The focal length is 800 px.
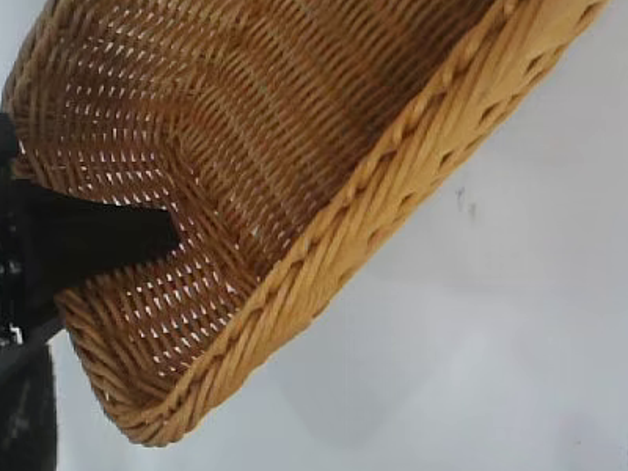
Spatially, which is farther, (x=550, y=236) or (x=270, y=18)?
(x=270, y=18)

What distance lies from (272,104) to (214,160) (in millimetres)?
45

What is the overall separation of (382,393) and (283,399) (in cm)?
7.0

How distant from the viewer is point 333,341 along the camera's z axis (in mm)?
381

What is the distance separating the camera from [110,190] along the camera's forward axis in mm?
384

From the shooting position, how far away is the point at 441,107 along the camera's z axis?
0.21 m

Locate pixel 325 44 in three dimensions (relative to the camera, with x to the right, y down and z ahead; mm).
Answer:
(6, -86, 359)

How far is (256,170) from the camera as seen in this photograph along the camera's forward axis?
0.40m

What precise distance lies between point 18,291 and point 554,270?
19.8cm

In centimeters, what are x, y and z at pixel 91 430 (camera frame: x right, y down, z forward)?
(-15.0, 13.3, 56.4)

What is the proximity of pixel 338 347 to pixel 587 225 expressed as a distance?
0.469 feet

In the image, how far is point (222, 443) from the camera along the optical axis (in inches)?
17.99

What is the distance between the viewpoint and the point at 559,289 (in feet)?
0.96

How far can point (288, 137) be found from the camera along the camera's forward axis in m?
0.38

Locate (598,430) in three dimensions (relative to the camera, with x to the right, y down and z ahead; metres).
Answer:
(0.102, 0.070, 0.286)

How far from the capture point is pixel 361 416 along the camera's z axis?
373 millimetres

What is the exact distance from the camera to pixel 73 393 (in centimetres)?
58.0

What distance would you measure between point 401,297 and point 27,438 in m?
0.25

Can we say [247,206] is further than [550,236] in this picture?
Yes

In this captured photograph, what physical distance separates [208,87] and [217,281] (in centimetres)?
10.2
